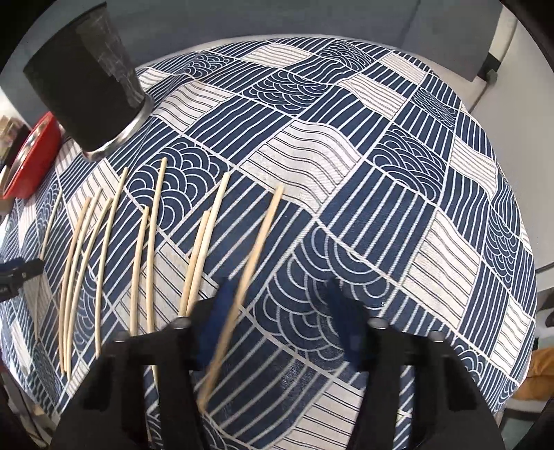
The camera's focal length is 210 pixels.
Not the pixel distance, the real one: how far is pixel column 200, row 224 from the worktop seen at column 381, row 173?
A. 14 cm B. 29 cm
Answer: A
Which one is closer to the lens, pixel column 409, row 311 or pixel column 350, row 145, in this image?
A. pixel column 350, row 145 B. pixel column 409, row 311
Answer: B
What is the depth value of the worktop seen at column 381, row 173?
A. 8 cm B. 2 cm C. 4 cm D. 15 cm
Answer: D
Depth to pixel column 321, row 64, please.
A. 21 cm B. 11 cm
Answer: A
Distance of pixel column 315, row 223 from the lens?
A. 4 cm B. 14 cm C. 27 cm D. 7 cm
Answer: B
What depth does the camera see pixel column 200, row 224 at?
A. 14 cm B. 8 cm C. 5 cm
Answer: A
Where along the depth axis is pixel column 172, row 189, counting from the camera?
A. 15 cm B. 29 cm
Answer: A
